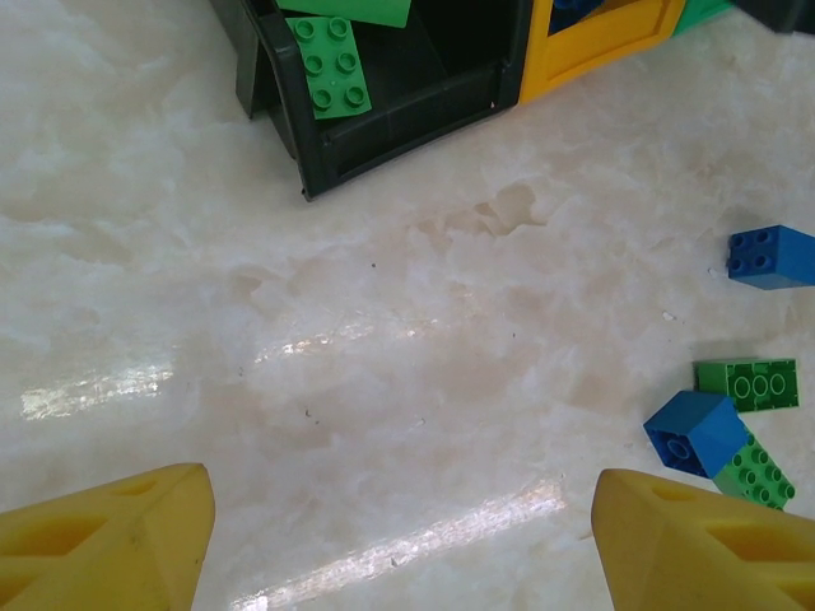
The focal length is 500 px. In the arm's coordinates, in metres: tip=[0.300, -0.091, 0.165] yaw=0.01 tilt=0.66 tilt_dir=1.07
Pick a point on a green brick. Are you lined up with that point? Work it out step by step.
Green brick: pixel (757, 385)
Spot straight below the gripper: (286, 414)
Offset right in the image ~ 0.290 m
Offset up in the image ~ 0.013 m
Image right, in the arm's axes = (cos(yaw), sin(yaw)) = (cos(0.01), sin(0.01)) = (1.000, 0.010)
Image up, in the arm's axes = (-sin(yaw), cos(yaw)) = (-0.010, 1.000)
Move = offset right * image right + offset up * image up = 0.290 * (1.000, 0.010) + 0.013 * (-0.010, 1.000) = (0.290, 0.016) m
New position = tip + move = (0.300, -0.091) + (0.290, 0.016) = (0.590, -0.075) m
Distance to move = sqrt(0.290**2 + 0.016**2) = 0.290 m
Lined up (within 0.02 m)? 0.290 >= 0.02, so no
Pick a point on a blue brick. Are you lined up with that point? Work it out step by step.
Blue brick: pixel (697, 433)
Spot straight below the gripper: (286, 414)
Offset right in the image ~ 0.222 m
Offset up in the image ~ -0.013 m
Image right, in the arm's axes = (cos(yaw), sin(yaw)) = (cos(0.01), sin(0.01)) = (1.000, 0.010)
Image up, in the arm's axes = (-sin(yaw), cos(yaw)) = (-0.010, 1.000)
Move = offset right * image right + offset up * image up = 0.222 * (1.000, 0.010) + (-0.013) * (-0.010, 1.000) = (0.222, -0.011) m
New position = tip + move = (0.300, -0.091) + (0.222, -0.011) = (0.522, -0.102) m
Distance to move = sqrt(0.222**2 + (-0.011)**2) = 0.222 m
Lined up (within 0.02 m)? 0.222 >= 0.02, so no
